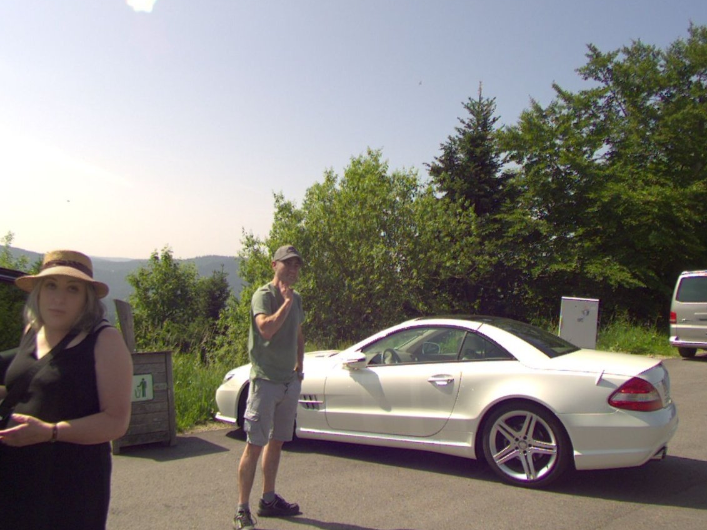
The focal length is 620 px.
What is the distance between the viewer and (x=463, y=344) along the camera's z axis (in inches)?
215

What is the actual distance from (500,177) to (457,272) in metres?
4.30

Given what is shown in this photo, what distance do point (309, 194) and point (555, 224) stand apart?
7.95 metres

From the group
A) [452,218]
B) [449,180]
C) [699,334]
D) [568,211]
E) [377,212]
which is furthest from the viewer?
[449,180]

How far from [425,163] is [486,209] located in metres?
2.82

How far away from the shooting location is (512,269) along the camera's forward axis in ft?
67.7

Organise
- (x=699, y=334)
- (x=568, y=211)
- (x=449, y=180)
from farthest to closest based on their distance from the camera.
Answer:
(x=449, y=180)
(x=568, y=211)
(x=699, y=334)

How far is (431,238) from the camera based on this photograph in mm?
19022

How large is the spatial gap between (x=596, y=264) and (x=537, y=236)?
3115 millimetres

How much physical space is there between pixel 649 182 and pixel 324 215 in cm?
1045

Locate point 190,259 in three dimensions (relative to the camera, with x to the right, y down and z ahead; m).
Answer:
(-8.26, -0.25, 30.91)

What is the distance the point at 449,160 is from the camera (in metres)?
21.3

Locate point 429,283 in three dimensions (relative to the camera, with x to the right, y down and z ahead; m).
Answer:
(2.46, 0.59, 20.34)

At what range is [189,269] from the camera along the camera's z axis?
102 ft

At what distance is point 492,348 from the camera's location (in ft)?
17.8

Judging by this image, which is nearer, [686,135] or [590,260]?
[590,260]

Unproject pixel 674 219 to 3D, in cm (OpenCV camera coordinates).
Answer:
(1006, -136, 2039)

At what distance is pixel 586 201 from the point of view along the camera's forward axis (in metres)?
20.4

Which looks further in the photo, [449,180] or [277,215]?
[449,180]

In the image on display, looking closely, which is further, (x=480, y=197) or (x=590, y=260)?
(x=480, y=197)

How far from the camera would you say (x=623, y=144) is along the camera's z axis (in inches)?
767

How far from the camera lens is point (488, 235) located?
826 inches

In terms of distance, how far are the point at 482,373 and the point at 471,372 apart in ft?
0.31
